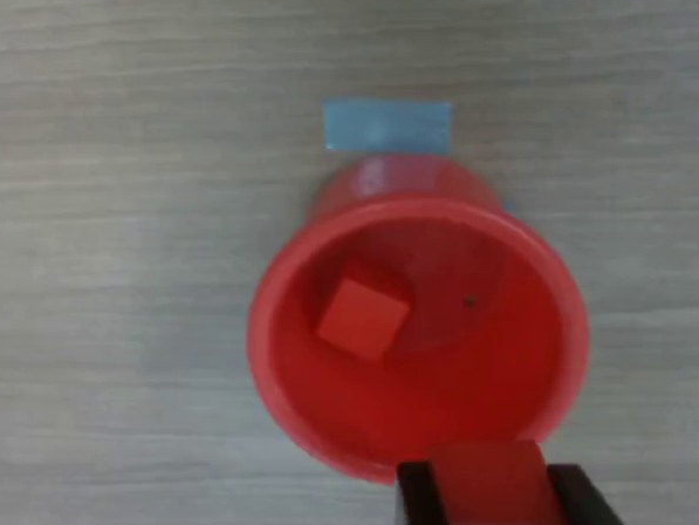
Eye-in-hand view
Q: How far apart, point to point, are the spot at pixel (408, 429) and the spot at pixel (375, 278)?
A) 8.0 cm
B) 3.4 cm
C) 2.3 cm
D) 5.2 cm
A: D) 5.2 cm
Q: How far apart, point to point, are the spot at pixel (360, 437) and the spot at pixel (447, 77)?
A) 6.4 cm
B) 45.0 cm
C) 23.4 cm
D) 12.2 cm
A: D) 12.2 cm
Q: How far apart, point to point, are the spot at pixel (182, 59) and the spot at pixel (637, 35)?
A) 7.2 cm
B) 15.0 cm
C) 1.7 cm
D) 3.5 cm
A: B) 15.0 cm
Q: Along the viewing direction, how far away is the spot at pixel (197, 267)?
A) 55.2 cm
B) 222.5 cm
C) 27.5 cm
D) 110.9 cm
A: C) 27.5 cm
Q: What's the range from the camera to the spot at pixel (375, 278)?
A) 24.9 cm
B) 13.9 cm
C) 44.6 cm
D) 7.8 cm
A: A) 24.9 cm
Q: Estimate the camera's range to the spot at pixel (408, 429).
A) 23.2 cm
B) 52.2 cm
C) 15.5 cm
D) 34.8 cm
A: A) 23.2 cm
